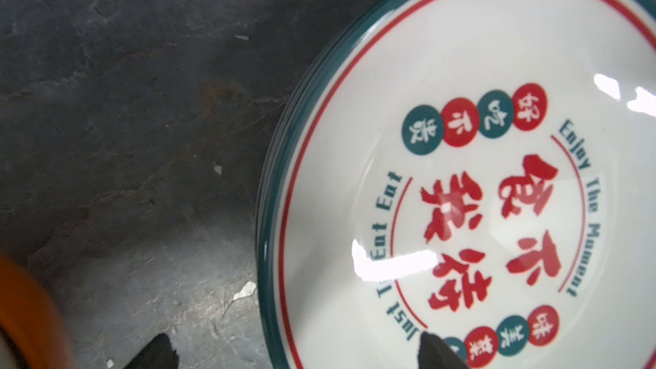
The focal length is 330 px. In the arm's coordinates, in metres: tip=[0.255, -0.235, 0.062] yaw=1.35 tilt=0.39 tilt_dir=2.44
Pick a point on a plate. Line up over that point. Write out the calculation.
Plate: at (493, 188)
Spot straight below the gripper: (284, 315)
Gap right in the picture ≈ 0.095 m
Gap up in the picture ≈ 0.033 m
Picture right, in the arm's axes = (cos(yaw), sin(yaw)) = (cos(1.35), sin(1.35)) = (0.219, 0.976)
Picture up, in the arm's axes = (-sin(yaw), cos(yaw)) = (-0.976, 0.219)
Move = gap right × picture right + gap up × picture up = 0.095 × (0.219, 0.976) + 0.033 × (-0.976, 0.219) = (-0.011, 0.100) m
Goal = tip + move = (0.255, -0.235) + (-0.011, 0.100) = (0.244, -0.135) m
Length of the move = √((-0.011)² + 0.100²) = 0.101 m
Lined up before moving (within 0.02 m)? 0.101 ≥ 0.02, so no
